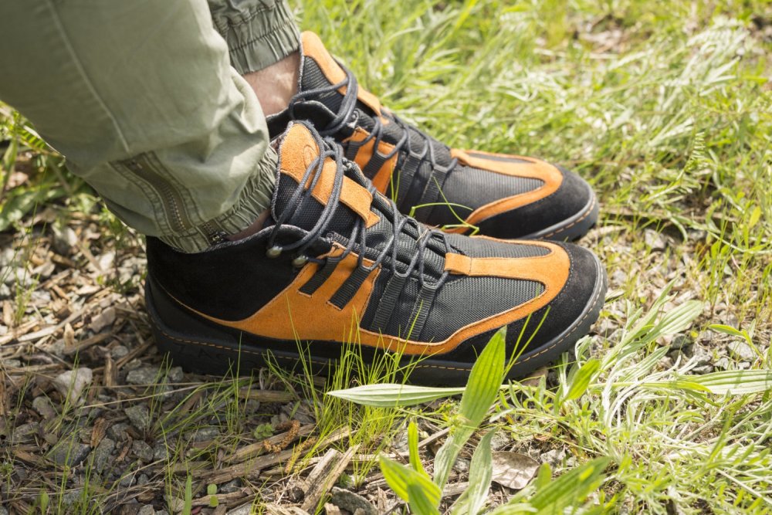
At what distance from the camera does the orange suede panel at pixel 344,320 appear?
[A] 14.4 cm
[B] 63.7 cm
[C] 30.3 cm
B
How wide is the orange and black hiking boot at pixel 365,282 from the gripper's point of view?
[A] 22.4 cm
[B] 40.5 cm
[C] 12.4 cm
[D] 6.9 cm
C
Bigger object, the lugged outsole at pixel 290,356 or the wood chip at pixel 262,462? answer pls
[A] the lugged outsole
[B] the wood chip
A
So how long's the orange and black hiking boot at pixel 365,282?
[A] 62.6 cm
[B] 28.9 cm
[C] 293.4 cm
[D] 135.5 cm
B
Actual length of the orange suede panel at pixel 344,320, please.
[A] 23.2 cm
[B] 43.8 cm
A
